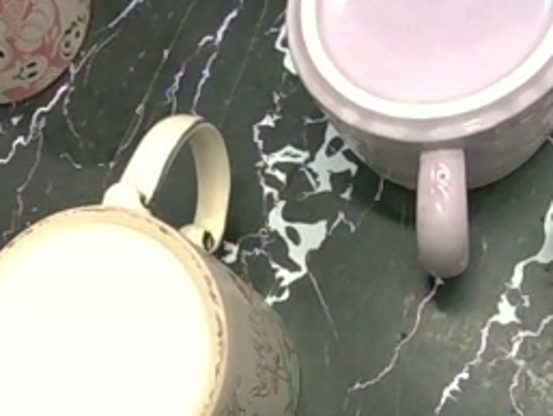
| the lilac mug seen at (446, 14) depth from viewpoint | 13 in |
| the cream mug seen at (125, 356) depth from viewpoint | 12 in |
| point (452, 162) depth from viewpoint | 13 in |
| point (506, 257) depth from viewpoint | 16 in |
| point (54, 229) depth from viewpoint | 13 in |
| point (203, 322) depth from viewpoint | 12 in |
